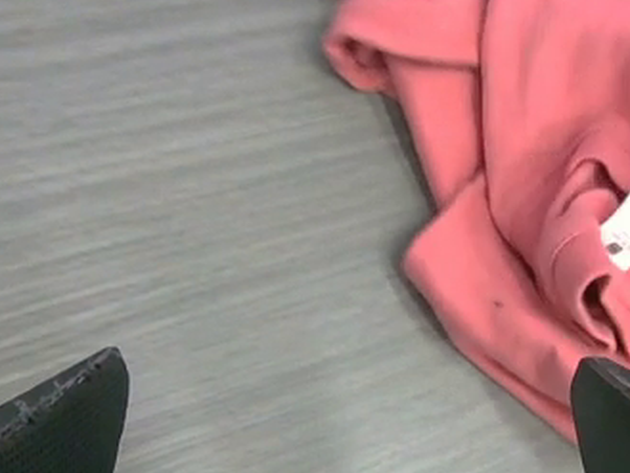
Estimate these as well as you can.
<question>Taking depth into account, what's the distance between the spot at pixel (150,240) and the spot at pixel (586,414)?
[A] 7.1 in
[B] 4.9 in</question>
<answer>[A]</answer>
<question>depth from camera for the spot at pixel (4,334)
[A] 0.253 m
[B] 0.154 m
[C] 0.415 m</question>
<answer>[A]</answer>
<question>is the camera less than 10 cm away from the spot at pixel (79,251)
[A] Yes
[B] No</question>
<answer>[B]</answer>
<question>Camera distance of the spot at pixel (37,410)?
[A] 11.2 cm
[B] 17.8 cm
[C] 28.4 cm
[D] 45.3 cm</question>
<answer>[A]</answer>
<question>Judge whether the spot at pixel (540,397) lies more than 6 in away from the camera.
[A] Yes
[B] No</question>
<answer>[A]</answer>
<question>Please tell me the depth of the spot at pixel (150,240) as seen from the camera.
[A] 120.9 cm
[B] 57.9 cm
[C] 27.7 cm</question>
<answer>[C]</answer>
